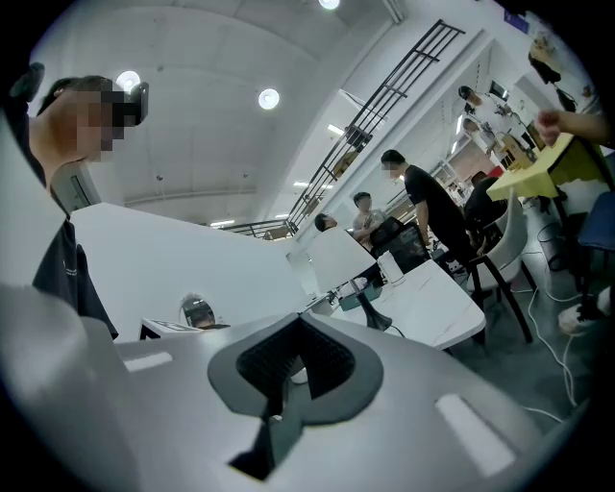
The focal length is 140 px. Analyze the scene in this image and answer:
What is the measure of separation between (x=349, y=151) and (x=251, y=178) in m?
3.820

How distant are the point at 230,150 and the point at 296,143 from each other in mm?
2247

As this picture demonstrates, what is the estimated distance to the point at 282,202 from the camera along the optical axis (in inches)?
264.81

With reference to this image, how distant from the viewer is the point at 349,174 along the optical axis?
10.066 feet

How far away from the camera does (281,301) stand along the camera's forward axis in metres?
2.236

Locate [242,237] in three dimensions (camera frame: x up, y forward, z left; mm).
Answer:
(110, 2493, 1116)

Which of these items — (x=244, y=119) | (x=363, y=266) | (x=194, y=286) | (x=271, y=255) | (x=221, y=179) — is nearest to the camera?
(x=363, y=266)

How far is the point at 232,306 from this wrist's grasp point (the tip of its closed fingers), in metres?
2.137

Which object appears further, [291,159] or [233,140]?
[291,159]

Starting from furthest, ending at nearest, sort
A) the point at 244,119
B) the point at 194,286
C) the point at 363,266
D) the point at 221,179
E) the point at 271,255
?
1. the point at 221,179
2. the point at 244,119
3. the point at 271,255
4. the point at 194,286
5. the point at 363,266

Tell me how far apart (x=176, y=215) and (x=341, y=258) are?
283.93 inches

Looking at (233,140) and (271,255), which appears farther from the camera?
(233,140)

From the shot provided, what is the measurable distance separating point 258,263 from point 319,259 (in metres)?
2.147

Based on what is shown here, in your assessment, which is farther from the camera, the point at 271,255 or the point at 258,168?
the point at 258,168

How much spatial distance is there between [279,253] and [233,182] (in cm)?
420.9

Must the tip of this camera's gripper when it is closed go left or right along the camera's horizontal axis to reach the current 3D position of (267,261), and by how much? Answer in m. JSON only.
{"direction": "left", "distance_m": 0.653}

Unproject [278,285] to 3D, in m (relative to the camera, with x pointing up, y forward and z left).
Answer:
(-0.701, 2.369, 0.450)

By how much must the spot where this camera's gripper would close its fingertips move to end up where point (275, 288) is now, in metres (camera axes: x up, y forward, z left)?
(-0.682, 2.206, 0.482)

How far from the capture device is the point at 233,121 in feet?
10.600

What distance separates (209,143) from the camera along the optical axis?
3.476 m

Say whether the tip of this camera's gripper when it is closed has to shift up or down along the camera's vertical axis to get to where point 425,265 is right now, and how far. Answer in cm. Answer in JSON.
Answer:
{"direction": "down", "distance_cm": 6.5}

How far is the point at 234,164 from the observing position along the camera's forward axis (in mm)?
4523

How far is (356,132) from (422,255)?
3328 mm

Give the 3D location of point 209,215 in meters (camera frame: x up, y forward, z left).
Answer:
(1.286, 5.898, 4.371)

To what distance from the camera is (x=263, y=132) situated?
388.4 centimetres

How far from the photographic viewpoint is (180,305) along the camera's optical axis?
143.8cm

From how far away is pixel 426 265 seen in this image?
64.6cm
